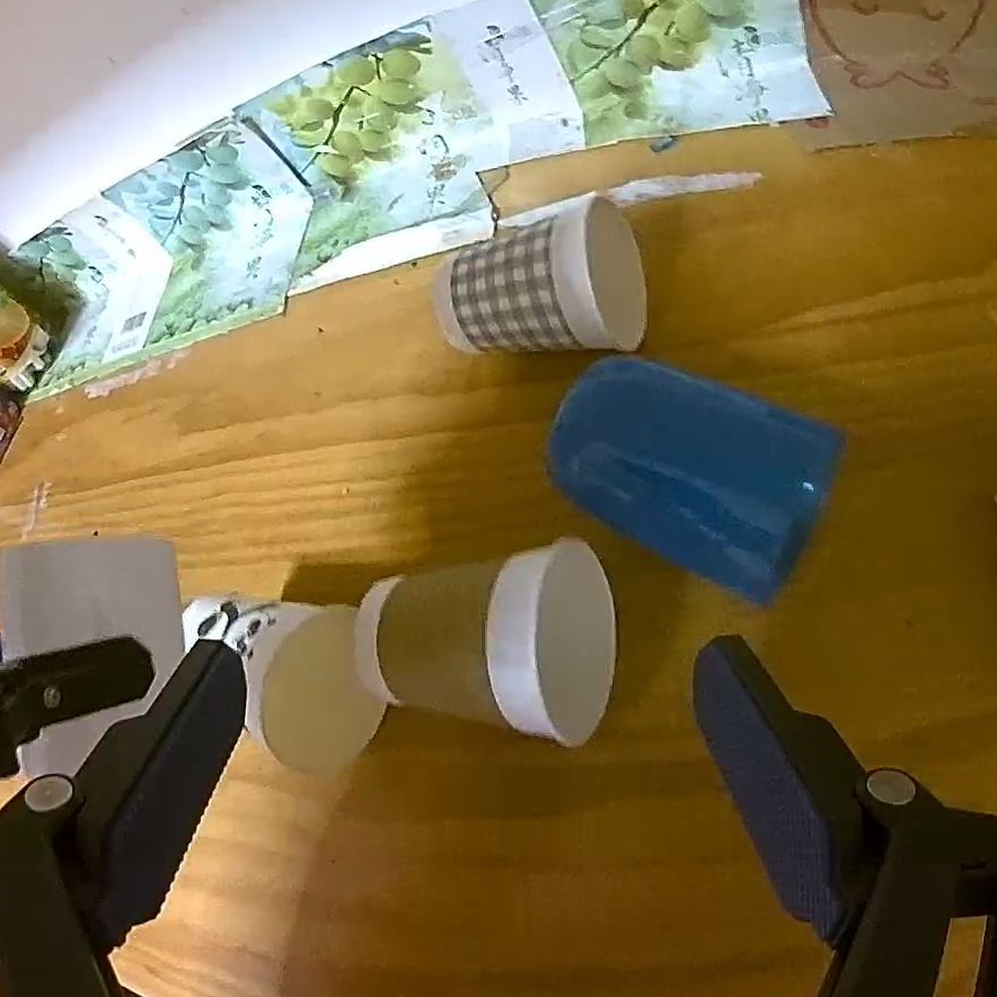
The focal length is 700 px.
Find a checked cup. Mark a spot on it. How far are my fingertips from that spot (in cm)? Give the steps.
Where the fingertips would meet: pixel (477, 652), depth ≈ 12.9 cm
Checked cup: pixel (538, 282), depth ≈ 28.4 cm
Ahead = object depth - fingertip depth = 28.4 - 12.9 = 15.5 cm
Right of the fingertips ≈ 2.7 cm
Down from the fingertips ≈ -11.1 cm
Straight-line distance = sqrt(ahead^2 + right^2 + down^2) = sqrt(15.5^2 + 2.7^2 + (-11.1)^2) = 19.3 cm
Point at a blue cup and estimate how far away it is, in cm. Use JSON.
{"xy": [694, 477], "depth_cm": 22.5}
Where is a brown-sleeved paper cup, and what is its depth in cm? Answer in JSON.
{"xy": [496, 658], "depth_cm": 21.6}
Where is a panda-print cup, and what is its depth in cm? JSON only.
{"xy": [293, 669], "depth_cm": 24.9}
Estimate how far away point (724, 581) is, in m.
0.230
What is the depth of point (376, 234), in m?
0.435
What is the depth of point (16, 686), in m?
0.127
